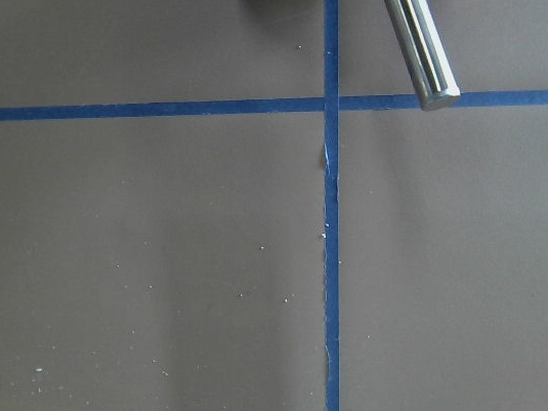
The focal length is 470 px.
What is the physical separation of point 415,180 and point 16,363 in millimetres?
341

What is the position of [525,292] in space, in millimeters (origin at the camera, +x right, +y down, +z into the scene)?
(177, 61, 329)

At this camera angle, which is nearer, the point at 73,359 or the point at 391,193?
the point at 391,193

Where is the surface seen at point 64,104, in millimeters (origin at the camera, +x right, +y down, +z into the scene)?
(-161, -78, 367)

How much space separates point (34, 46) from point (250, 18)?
169mm

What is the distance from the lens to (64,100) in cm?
36.7

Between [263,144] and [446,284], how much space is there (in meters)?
0.166

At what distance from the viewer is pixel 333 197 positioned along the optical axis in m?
0.343

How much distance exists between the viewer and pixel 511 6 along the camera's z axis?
1.059 ft

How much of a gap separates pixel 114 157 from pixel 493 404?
0.332m

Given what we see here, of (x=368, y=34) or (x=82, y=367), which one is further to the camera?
(x=82, y=367)

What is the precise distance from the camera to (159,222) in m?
0.361

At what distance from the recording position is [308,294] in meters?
0.348

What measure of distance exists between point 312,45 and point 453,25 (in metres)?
0.098

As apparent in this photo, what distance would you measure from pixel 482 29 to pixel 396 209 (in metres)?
0.138

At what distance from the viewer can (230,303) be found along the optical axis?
356 mm

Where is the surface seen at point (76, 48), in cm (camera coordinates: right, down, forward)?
(-15.0, -11.9, 36.4)

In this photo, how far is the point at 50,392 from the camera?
1.241ft

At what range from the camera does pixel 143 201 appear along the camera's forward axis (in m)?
0.362

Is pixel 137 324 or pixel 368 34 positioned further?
pixel 137 324

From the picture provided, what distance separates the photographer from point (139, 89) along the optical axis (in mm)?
359
